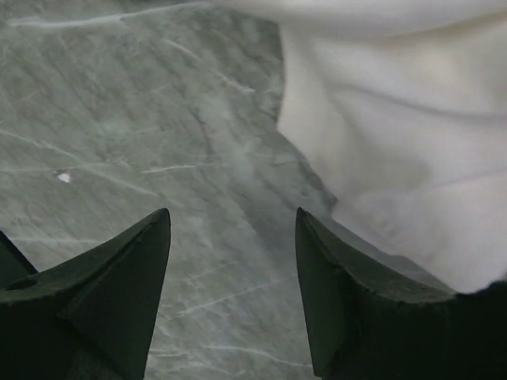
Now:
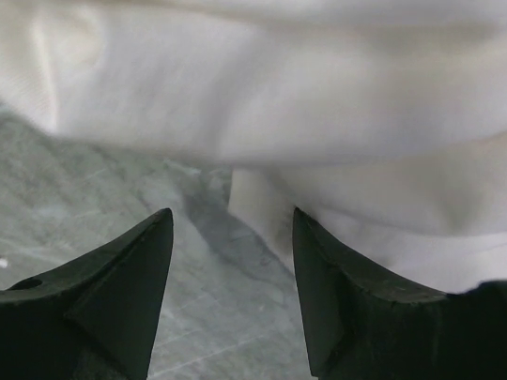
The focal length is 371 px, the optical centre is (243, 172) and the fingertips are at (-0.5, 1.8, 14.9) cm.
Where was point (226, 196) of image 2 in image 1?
[276, 116]
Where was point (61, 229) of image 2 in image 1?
[121, 145]
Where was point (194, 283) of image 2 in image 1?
[236, 210]
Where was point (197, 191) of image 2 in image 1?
[249, 110]
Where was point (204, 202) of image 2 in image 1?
[254, 123]
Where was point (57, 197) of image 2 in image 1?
[122, 111]
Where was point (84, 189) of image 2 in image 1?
[148, 104]
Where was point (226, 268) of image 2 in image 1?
[268, 196]
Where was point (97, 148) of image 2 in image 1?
[163, 63]
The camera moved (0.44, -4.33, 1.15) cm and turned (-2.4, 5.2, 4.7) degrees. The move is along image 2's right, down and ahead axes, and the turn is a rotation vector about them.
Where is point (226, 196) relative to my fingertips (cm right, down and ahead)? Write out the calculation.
Match in image 1: (276, 116)
Lens distortion: small
With the camera's turn undone = (276, 116) rotated by (2.4, -5.2, -4.7) degrees = (237, 99)
Shift in y = 99 − 196 = -97 px
Pixels from centre = 99 − 172 = -73 px
Depth = (focal length × move down − pixels from centre × move ahead) / shift = (371 × (-4.33) − (-73) × 1.15) / (-97) = (-1606.43 − (-83.95)) / (-97) = -1522.48 / (-97) = 15.7 cm
Right of the camera = (x − centre x) × depth / focal length = (226 − 243) × 15.7 / 371 = -0.7 cm
Down from the camera = (y − centre y) × depth / focal length = (196 − 172) × 15.7 / 371 = 1.0 cm
Offset = (right, down, depth) − fingertips = (-0.7, 1.0, 15.7) − (-0.5, 1.8, 14.9) = (-0.2, -0.8, 0.8) cm
Between the fingers? maybe
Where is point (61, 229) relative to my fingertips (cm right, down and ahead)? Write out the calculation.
Match in image 1: (121, 145)
Lens distortion: small
With the camera's turn undone = (121, 145) rotated by (2.4, -5.2, -4.7) degrees = (79, 140)
Shift in y = 140 − 229 = -89 px
Pixels from centre = 140 − 172 = -32 px
Depth = (focal length × move down − pixels from centre × move ahead) / shift = (371 × (-4.33) − (-32) × 1.15) / (-89) = (-1606.43 − (-36.8)) / (-89) = -1569.63 / (-89) = 17.6 cm
Right of the camera = (x − centre x) × depth / focal length = (61 − 243) × 17.6 / 371 = -8.6 cm
Down from the camera = (y − centre y) × depth / focal length = (229 − 172) × 17.6 / 371 = 2.7 cm
Offset = (right, down, depth) − fingertips = (-8.6, 2.7, 17.6) − (-0.5, 1.8, 14.9) = (-8.1, 0.9, 2.7) cm
Between the fingers? no
